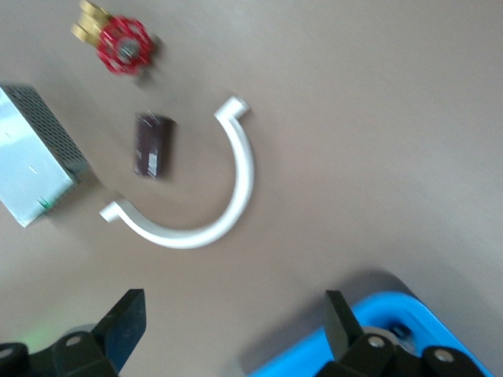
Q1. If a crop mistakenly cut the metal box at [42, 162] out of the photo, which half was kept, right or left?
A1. right

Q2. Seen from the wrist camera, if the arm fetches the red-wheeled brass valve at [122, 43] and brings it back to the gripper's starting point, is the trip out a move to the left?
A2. yes

